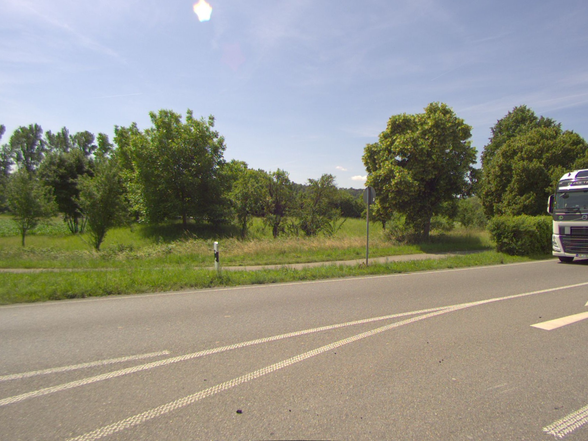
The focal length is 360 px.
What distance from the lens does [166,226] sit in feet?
89.1

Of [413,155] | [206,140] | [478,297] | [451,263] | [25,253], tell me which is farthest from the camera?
[206,140]

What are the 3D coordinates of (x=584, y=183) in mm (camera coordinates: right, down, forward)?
(12005, -1472, 14759)

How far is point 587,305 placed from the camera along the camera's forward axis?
6543 mm

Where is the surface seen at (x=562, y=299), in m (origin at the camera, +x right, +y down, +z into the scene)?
(5.37, 1.51, 7.15)

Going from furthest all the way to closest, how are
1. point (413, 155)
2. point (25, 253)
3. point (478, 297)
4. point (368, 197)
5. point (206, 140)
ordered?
point (206, 140)
point (413, 155)
point (25, 253)
point (368, 197)
point (478, 297)

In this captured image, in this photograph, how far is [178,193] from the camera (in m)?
27.6

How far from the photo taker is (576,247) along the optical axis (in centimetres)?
1490

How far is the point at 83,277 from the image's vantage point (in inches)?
317

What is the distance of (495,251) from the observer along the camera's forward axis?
1674 cm

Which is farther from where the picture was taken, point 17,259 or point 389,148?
point 389,148

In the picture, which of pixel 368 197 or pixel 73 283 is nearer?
pixel 73 283

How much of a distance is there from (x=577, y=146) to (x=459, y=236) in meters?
15.9

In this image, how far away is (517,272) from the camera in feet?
35.4

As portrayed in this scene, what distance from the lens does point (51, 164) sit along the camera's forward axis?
31.8 m

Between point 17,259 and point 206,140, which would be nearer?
point 17,259

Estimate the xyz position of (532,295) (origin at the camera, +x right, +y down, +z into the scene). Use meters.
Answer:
(4.93, 1.49, 7.39)

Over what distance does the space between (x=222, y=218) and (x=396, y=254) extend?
50.2 ft

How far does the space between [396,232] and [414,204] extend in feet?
13.0

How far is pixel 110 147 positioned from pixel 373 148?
23331 millimetres

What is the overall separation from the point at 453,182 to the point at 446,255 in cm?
907

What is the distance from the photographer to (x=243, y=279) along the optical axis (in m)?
9.01

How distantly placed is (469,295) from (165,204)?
23.0 metres
